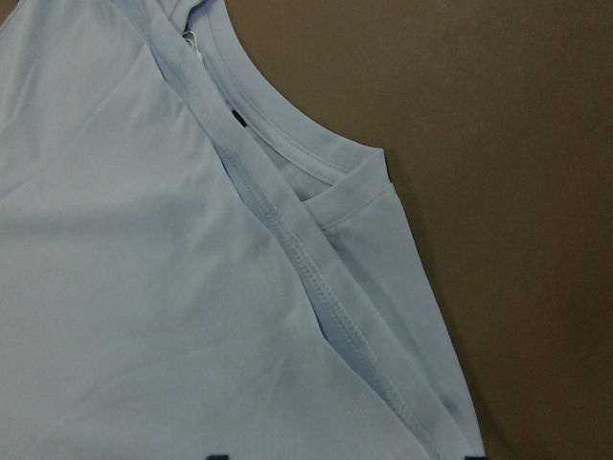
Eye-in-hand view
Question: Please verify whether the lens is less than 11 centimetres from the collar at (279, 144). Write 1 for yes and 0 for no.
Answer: 0

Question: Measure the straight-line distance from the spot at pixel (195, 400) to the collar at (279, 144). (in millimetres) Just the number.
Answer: 146

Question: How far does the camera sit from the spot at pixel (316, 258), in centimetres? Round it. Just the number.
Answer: 22

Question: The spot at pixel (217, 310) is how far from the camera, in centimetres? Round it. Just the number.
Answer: 24

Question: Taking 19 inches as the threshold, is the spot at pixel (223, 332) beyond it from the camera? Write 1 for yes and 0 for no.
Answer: 0

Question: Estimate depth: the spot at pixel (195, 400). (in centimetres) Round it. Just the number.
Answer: 24

